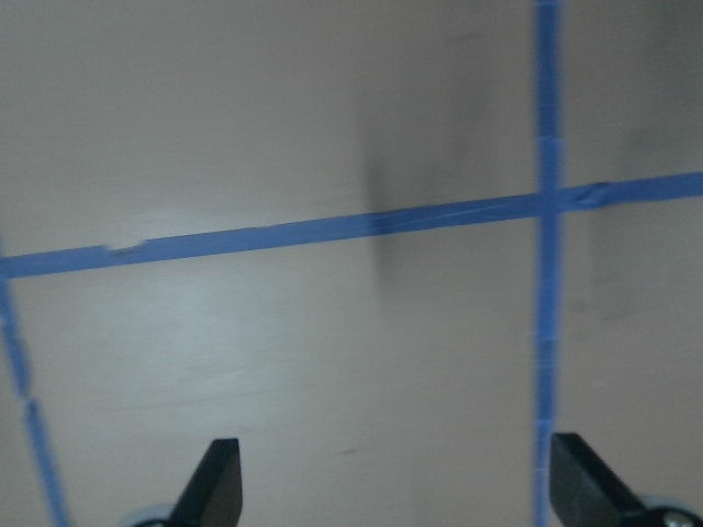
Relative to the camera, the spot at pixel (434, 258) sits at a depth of 8.8 inches.
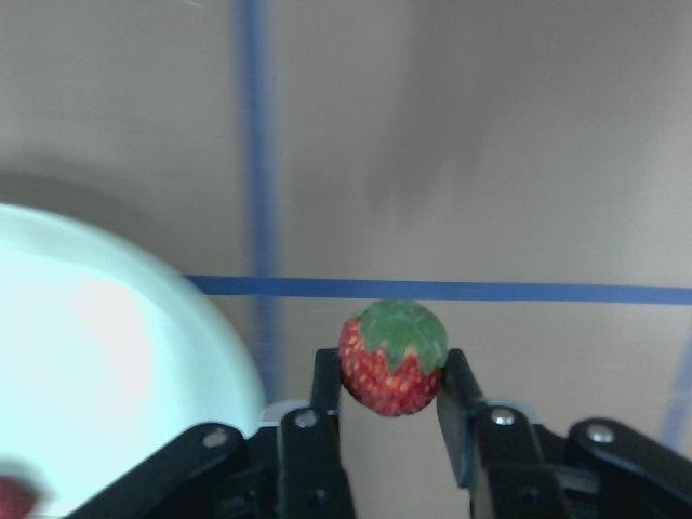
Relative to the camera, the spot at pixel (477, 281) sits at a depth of 9.7 inches.
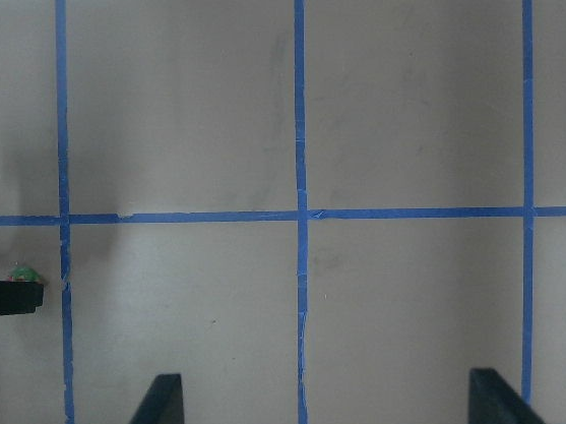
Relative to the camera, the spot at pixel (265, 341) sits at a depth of 19.5 inches.
